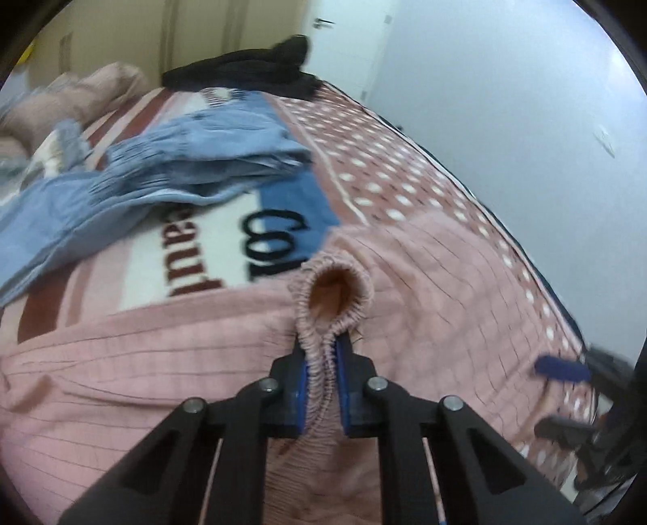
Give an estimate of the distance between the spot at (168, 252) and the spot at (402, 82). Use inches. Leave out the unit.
97.4
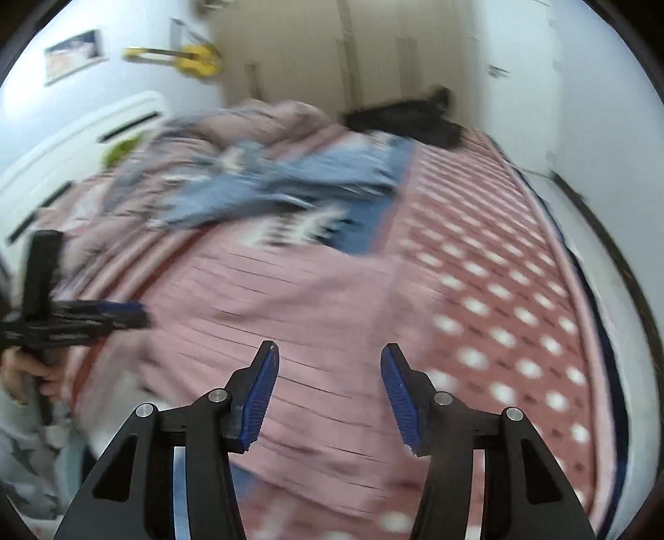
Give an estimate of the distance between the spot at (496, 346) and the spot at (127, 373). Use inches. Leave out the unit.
15.9
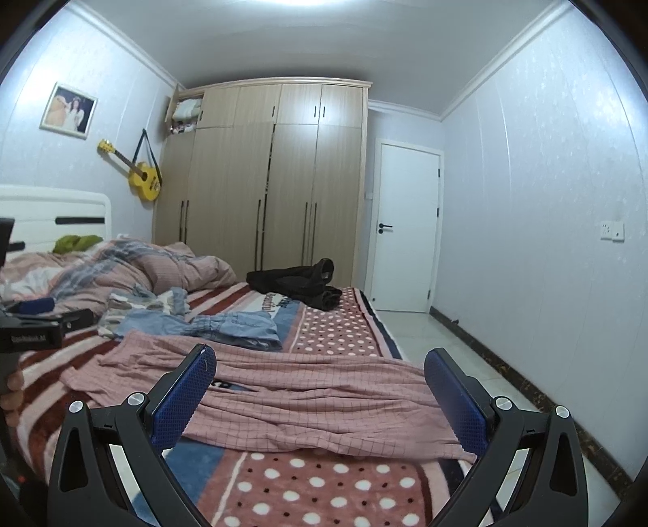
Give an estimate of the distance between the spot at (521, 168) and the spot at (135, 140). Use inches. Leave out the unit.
129.5
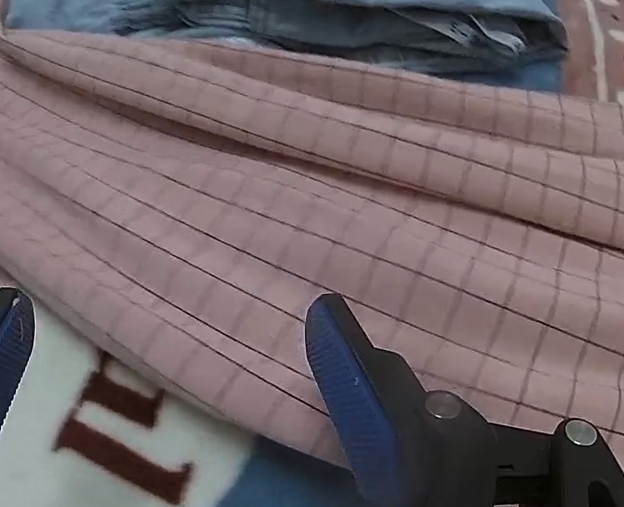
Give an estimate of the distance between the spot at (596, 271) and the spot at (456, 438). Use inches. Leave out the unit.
4.6
